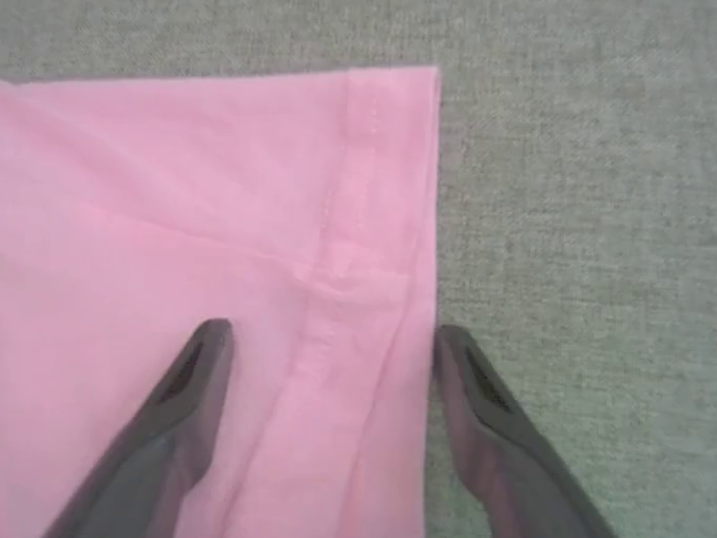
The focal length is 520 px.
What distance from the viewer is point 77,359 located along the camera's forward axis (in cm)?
10.6

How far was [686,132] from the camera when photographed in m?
0.109

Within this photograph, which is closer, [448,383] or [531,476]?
[531,476]

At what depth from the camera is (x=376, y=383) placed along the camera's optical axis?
0.102 meters

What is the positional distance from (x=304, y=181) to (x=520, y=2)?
0.063 m

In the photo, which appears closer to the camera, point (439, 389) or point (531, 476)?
point (531, 476)

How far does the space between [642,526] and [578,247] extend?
0.052 metres

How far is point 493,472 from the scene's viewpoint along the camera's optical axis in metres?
0.078

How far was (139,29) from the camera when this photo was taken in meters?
0.132

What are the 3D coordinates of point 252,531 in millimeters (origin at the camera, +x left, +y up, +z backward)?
(20, -51, -97)

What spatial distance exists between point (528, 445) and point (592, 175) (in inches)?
2.30

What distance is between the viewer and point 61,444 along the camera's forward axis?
0.101 meters

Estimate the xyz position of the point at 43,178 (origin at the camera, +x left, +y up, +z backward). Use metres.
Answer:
(0.074, 0.021, -0.117)

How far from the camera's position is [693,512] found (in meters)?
0.094

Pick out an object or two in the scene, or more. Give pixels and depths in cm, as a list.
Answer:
- garment (58,260): 11.1 cm

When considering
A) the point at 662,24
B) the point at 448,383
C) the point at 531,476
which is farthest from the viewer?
the point at 662,24

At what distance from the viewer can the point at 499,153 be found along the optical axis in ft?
0.369

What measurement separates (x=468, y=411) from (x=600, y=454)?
3.0 centimetres
